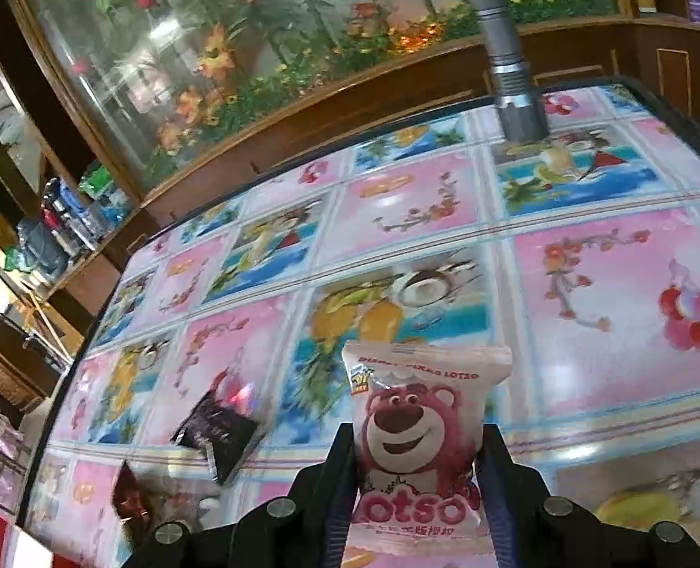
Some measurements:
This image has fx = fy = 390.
Along the viewing direction, how far away is point 576,380 in cm? Answer: 14.4
nearer the camera? point 454,439 or point 234,444 Answer: point 454,439
Point 553,205 and point 381,27: which one is nearer to the camera? Answer: point 553,205
How far is it from point 381,27 over to point 650,297 in cm? Answer: 112.5
How far back from the lens is point 466,209 in cm? Answer: 27.0
